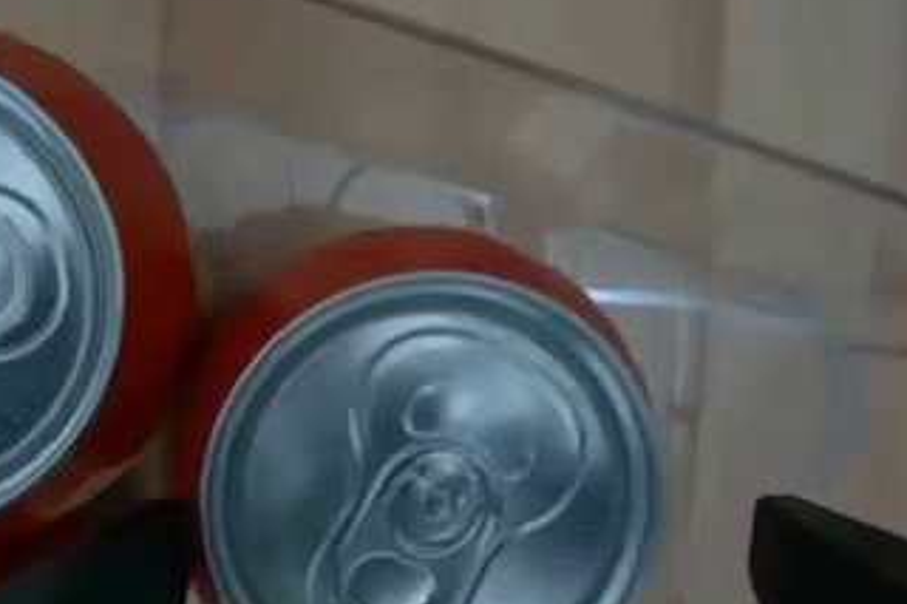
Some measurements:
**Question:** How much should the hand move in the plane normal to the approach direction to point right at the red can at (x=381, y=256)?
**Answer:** Shift 1.0 centimetres to the left and 3.0 centimetres up.

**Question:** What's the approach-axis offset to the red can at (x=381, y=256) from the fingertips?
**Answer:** About 2.0 centimetres, forward only.

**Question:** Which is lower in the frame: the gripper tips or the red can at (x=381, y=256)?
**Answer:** In the frame, the gripper tips appear lower than the red can at (x=381, y=256).

